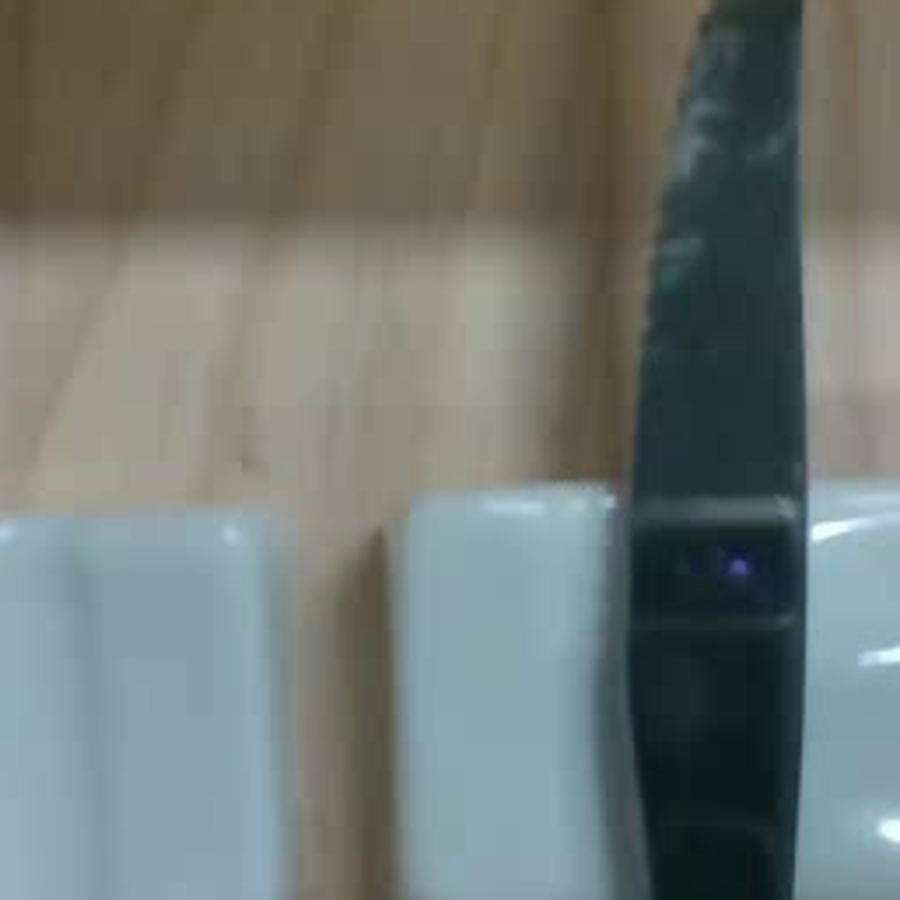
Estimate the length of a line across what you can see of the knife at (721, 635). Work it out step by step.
Real span ≈ 1.7 cm
Opposite edges: (628, 635), (803, 635)
Span in pixels = 803 - 628 = 175 px
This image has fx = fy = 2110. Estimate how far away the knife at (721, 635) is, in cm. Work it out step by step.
Depth = focal length · real span / span in pixels = 2110 · 1.7 / 175 = 20.5 cm
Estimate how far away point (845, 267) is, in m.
0.231
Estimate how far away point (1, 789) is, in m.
0.212
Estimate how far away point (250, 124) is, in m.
0.233
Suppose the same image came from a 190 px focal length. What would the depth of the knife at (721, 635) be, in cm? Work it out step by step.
Depth = focal length · real span / span in pixels = 190 · 1.7 / 175 = 1.8 cm
